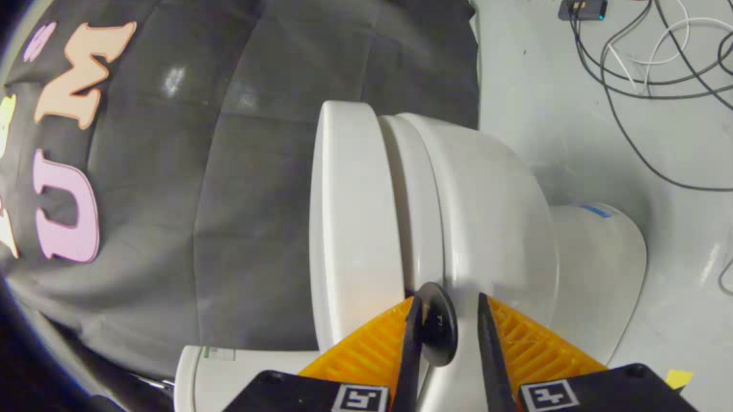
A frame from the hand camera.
Not the pixel distance, the real one: how far is the spot at pixel column 195, row 210 from the spot at pixel column 502, row 337? Measure in centimetres.
~72.6 cm
Find the depth of the spot at pixel column 195, row 210. Measure in centimetres.
~66.5 cm
The spot at pixel column 270, row 74 and the spot at pixel column 577, row 127: which one is nearer to the camera?
The spot at pixel column 577, row 127
I'm wondering how far the spot at pixel column 270, row 74 is from the spot at pixel column 577, row 127. Measure in centimetres.
~70.9 cm
What's the depth of the spot at pixel column 234, row 51 in this frame? Measure in centimetres.
~67.8 cm
Estimate the distance from the camera to the spot at pixel column 664, row 208. Measure in centimetres.
~26.6 cm
Find the distance between the spot at pixel column 664, row 208 and the spot at pixel column 234, row 51. Measure in centimetres.
~96.0 cm
